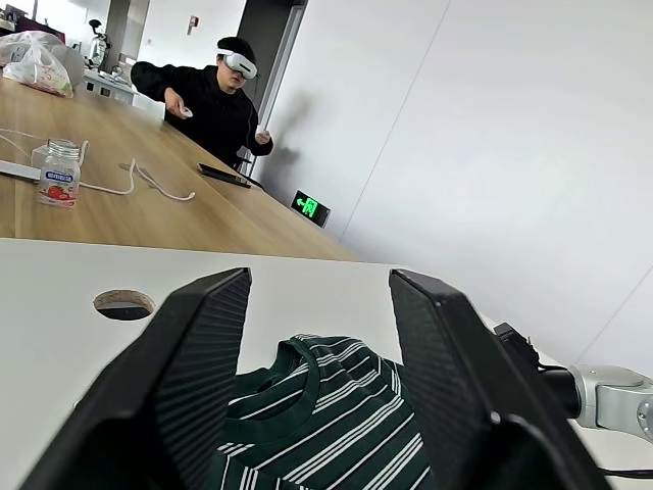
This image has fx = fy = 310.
> Using depth, how far is the small bottle at (x=59, y=173) from the striped cloth at (x=322, y=421)?
1) 1.399 m 2) 0.636 m 3) 0.944 m 4) 0.429 m
4) 0.429 m
> What's the depth to the striped cloth?
1) 0.253 m 2) 0.037 m 3) 0.133 m 4) 0.070 m
1) 0.253 m
> How big is the small bottle along its longest side?
1) 0.128 m 2) 0.305 m 3) 0.197 m 4) 0.083 m
4) 0.083 m
